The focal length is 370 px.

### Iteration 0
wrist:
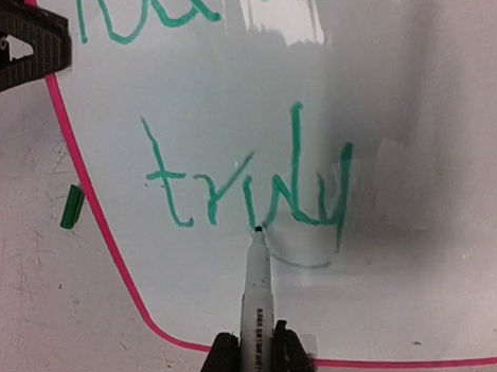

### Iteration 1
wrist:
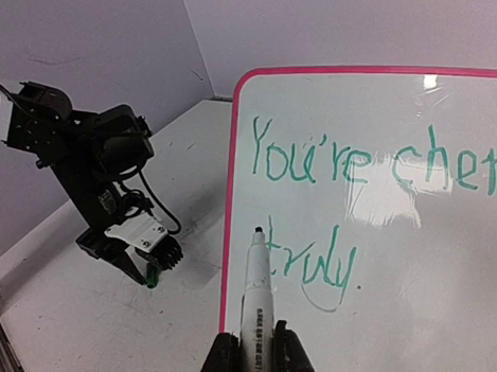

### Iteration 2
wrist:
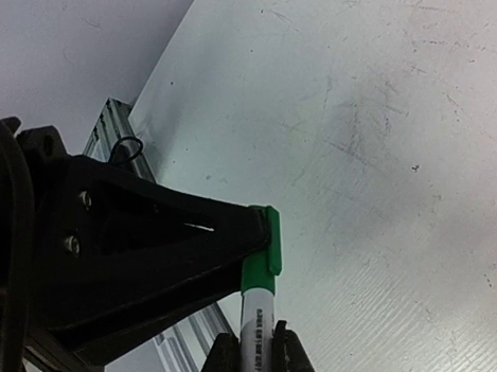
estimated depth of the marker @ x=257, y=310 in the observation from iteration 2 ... 105 millimeters
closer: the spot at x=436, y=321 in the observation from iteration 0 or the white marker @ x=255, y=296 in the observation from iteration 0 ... The white marker @ x=255, y=296 in the observation from iteration 0
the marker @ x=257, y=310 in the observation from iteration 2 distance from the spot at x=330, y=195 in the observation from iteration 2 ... 174 millimeters
